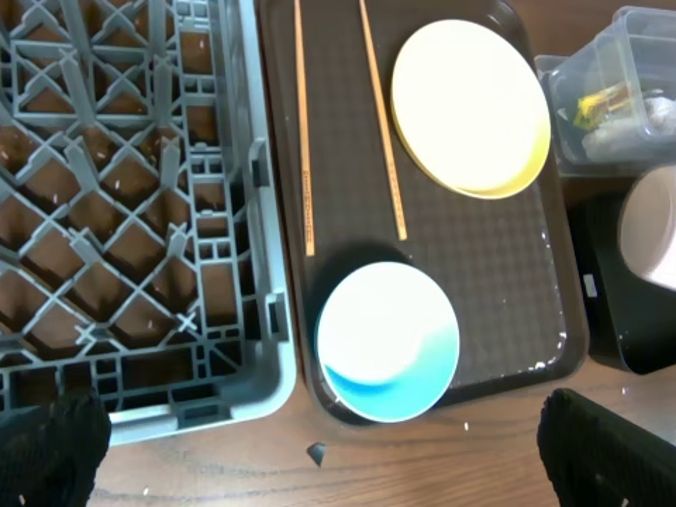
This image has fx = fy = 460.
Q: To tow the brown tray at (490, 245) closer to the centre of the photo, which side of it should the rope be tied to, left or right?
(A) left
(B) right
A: (A) left
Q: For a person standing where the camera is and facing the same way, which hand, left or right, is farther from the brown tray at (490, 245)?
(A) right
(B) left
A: (B) left
